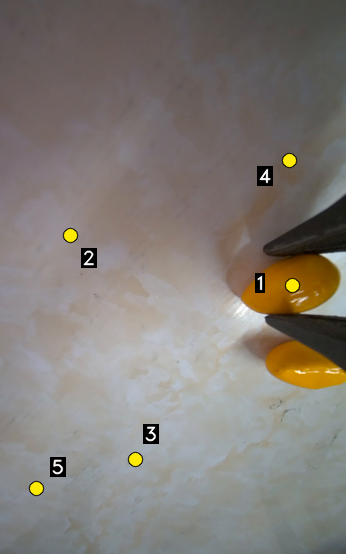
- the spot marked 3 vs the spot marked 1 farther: The spot marked 3
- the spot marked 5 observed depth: 15.5 cm
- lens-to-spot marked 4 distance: 8.5 cm
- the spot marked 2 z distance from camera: 9.2 cm
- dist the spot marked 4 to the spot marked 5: 27.1 cm
